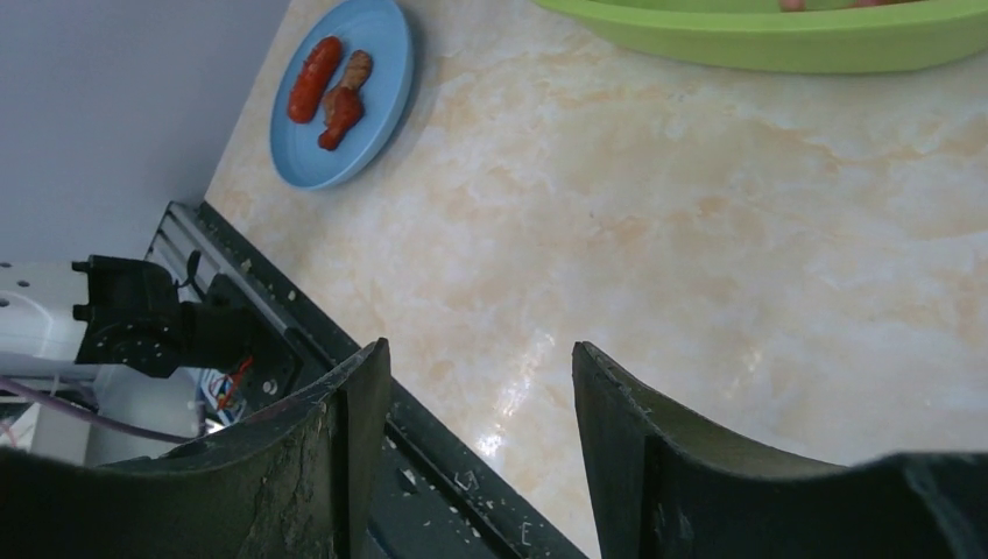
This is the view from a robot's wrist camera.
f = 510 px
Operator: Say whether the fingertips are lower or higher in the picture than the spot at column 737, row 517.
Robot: The fingertips are higher in the picture.
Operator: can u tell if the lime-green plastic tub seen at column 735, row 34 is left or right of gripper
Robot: My answer: right.
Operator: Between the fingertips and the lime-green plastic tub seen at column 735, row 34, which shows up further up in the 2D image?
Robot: The lime-green plastic tub seen at column 735, row 34 is further up in the 2D image.
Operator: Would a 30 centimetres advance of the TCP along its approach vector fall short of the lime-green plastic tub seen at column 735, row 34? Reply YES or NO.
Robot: NO
